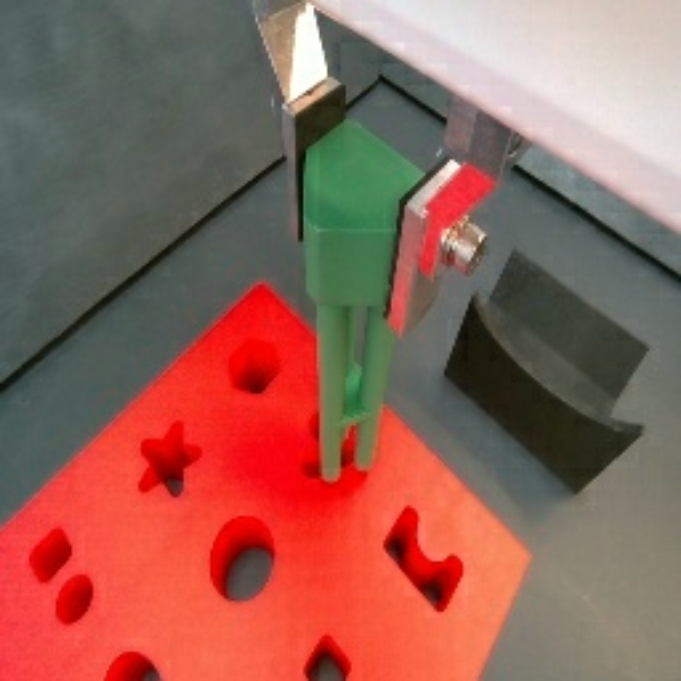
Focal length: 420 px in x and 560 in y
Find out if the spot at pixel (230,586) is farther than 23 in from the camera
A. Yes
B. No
B.
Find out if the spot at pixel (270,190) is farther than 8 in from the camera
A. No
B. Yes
B.
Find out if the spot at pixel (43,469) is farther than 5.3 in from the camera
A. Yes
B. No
A.
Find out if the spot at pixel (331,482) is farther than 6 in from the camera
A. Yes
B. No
A.
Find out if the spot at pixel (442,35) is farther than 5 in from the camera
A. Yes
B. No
B.
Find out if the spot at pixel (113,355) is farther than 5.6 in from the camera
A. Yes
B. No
A.
